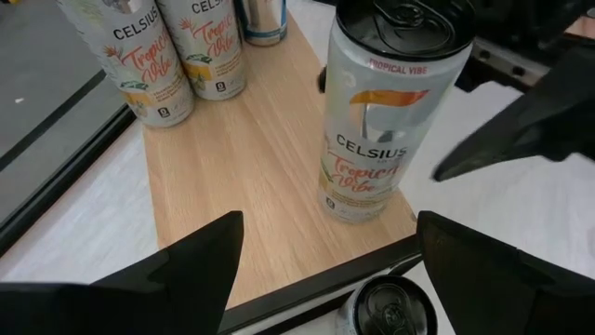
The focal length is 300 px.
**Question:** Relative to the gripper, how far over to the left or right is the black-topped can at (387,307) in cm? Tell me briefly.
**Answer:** Roughly 4.7 centimeters right.

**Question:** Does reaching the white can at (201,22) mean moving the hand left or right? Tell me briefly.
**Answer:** Left, that's it.

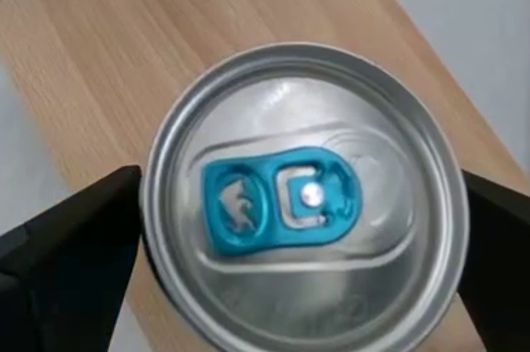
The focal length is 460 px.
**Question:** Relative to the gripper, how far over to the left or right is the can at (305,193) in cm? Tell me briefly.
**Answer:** Roughly 0.2 centimeters right.

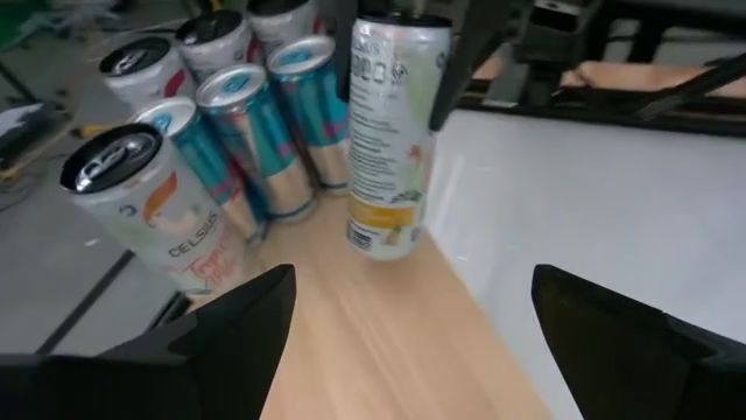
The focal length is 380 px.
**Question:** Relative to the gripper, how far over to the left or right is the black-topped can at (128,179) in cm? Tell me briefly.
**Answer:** Roughly 13.4 centimeters left.

